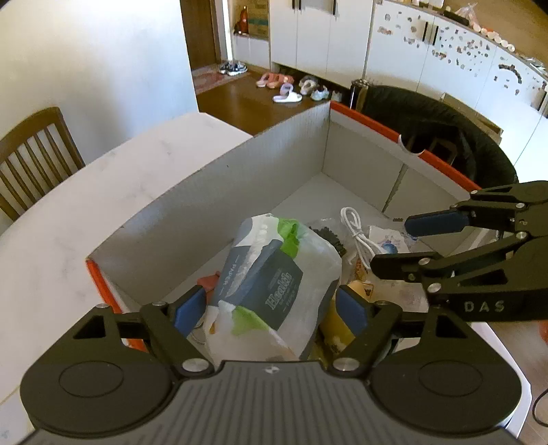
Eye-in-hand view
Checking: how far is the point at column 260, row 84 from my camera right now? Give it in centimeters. Roughly 210.1 centimeters from the viewpoint.
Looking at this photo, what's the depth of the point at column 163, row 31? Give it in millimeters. About 751 millimeters.
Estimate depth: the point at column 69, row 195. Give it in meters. The camera is 0.330 meters from the point at column 69, row 195.
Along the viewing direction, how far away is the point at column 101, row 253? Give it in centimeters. Maybe 15.1 centimeters.
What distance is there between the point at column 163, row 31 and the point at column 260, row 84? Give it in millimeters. About 1488 millimeters.
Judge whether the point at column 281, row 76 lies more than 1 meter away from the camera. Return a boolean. true
